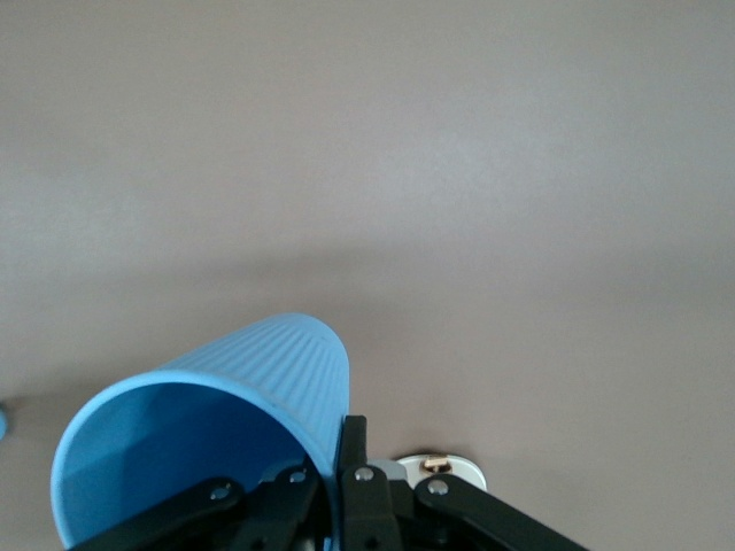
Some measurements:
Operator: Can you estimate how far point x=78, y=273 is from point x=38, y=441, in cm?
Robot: 24.1
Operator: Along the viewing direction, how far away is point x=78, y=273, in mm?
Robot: 551
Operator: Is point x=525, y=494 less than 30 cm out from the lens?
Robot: Nope.
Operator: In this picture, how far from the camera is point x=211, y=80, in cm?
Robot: 51.0
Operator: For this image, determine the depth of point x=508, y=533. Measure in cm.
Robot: 9.2
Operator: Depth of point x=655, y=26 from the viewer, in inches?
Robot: 19.0
